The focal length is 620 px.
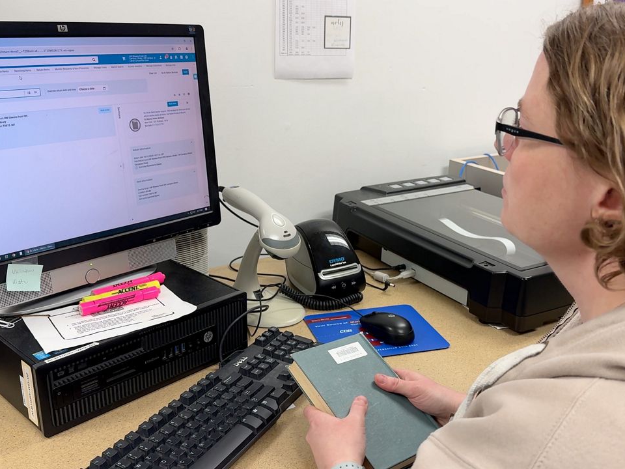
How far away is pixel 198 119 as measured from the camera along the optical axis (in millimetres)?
1066

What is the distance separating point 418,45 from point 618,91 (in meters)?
1.09

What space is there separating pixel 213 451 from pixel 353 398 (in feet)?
0.66

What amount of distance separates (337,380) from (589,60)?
522 millimetres

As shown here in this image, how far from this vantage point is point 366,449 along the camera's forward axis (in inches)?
30.7

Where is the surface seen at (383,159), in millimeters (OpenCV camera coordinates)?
(191, -203, 1665)

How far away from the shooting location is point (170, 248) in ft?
3.67

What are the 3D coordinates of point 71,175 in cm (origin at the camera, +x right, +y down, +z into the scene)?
(-36, -9, 93)

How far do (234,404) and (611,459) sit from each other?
492 mm

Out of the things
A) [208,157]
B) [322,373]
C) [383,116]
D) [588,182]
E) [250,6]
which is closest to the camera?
[588,182]

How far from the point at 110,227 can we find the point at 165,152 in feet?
0.50

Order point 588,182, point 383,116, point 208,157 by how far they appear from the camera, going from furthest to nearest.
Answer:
point 383,116, point 208,157, point 588,182

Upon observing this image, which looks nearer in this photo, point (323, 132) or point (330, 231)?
point (330, 231)

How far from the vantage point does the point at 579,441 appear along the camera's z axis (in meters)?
0.52

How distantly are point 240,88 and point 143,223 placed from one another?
0.47 metres

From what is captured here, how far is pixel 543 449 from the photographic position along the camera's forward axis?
0.54 meters

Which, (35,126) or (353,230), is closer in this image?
(35,126)

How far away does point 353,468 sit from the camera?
2.39 feet

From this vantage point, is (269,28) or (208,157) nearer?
(208,157)

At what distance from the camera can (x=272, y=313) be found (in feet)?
3.88

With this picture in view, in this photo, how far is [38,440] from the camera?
0.82 m

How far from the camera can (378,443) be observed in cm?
79

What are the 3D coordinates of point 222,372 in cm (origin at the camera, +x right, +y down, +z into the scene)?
(-13, 20, 91)
